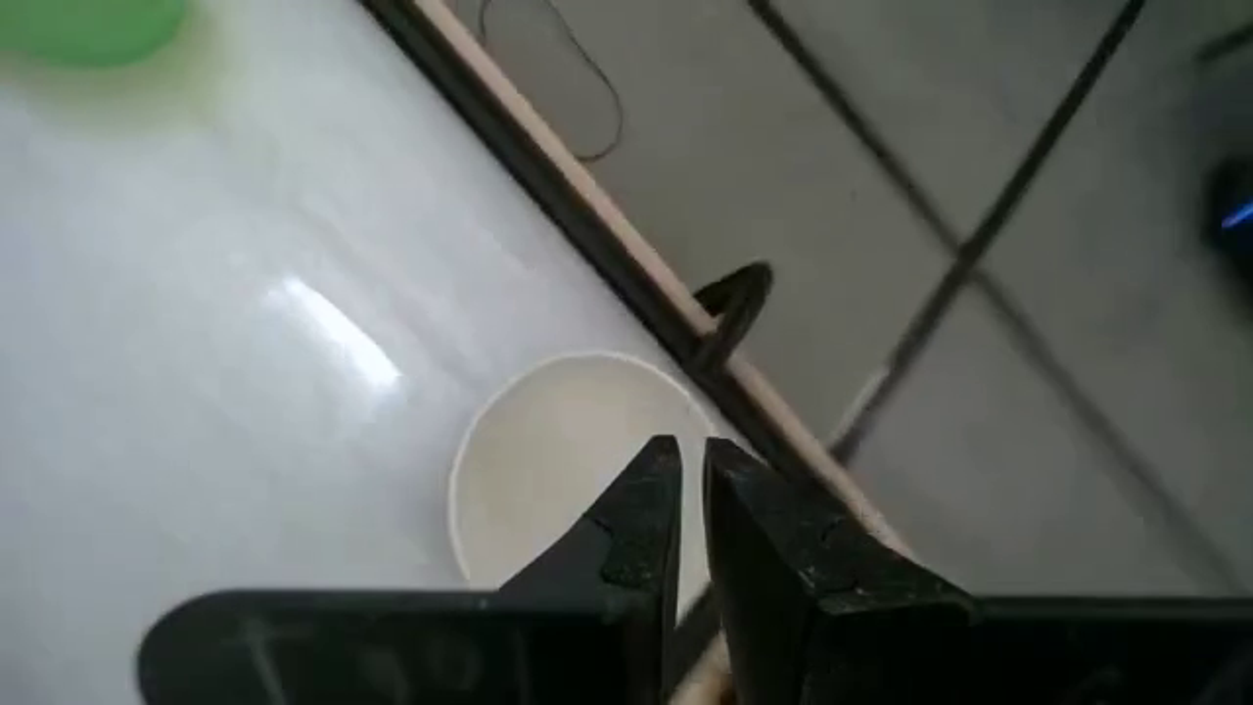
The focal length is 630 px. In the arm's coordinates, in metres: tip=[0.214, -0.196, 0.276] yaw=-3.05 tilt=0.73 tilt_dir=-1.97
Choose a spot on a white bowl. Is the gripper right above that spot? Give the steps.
White bowl: at (568, 422)
Spot straight below the gripper: (459, 505)
Offset right in the image ≈ 0.068 m
Offset up in the image ≈ 0.055 m
Image right, in the arm's axes = (cos(yaw), sin(yaw)) = (cos(-3.05), sin(-3.05)) = (-0.996, -0.091)
Image up, in the arm's axes = (-sin(yaw), cos(yaw)) = (0.091, -0.996)
Move = offset right · image right + offset up · image up = 0.068 · (-0.996, -0.091) + 0.055 · (0.091, -0.996) = (-0.063, -0.061) m
Target = tip + move = (0.214, -0.196) + (-0.063, -0.061) = (0.151, -0.257) m
Length of the move = √((-0.063)² + (-0.061)²) = 0.088 m
Lined up (within 0.02 m)? 0.088 ≥ 0.02, so no
